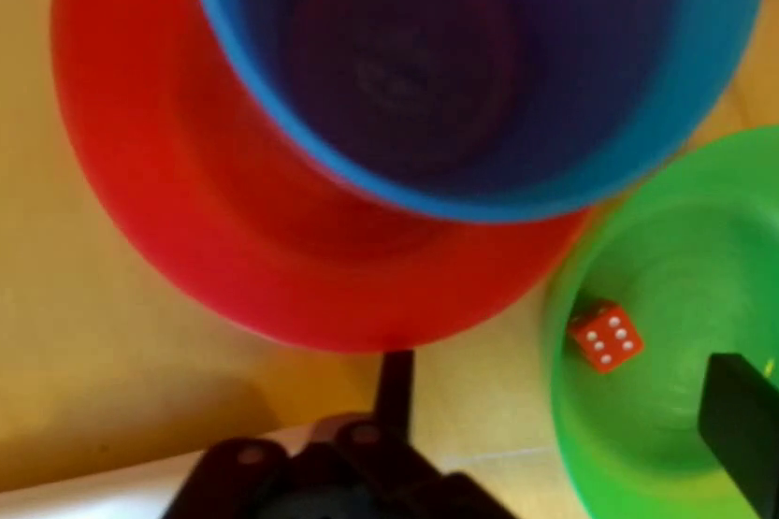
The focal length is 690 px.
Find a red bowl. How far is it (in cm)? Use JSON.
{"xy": [278, 283], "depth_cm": 17.1}
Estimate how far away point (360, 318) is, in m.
0.160
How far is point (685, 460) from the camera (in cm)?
21.8
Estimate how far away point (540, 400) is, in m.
0.207
